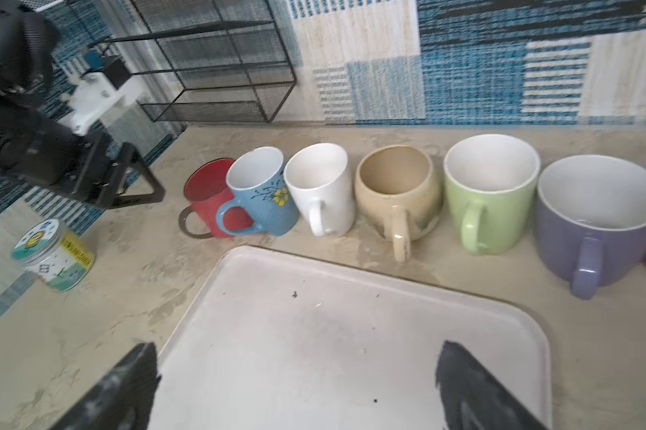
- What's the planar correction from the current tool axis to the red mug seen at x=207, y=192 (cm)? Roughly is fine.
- 13cm left; 16cm down
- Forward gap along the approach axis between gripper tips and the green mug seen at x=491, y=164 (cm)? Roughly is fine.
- 28cm
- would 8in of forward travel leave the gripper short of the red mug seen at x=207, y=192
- yep
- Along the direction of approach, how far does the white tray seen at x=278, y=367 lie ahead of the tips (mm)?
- 177mm
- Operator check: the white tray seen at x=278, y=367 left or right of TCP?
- left
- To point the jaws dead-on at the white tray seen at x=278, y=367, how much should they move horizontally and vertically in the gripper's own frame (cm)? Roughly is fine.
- 2cm left; 25cm down
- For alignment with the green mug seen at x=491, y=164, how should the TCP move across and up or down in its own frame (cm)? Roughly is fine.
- 21cm right; 7cm down
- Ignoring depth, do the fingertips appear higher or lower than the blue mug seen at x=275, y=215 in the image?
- lower
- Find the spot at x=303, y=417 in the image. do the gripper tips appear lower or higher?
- higher
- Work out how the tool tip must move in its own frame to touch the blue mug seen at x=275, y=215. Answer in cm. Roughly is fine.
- 3cm left; 17cm down; 33cm forward
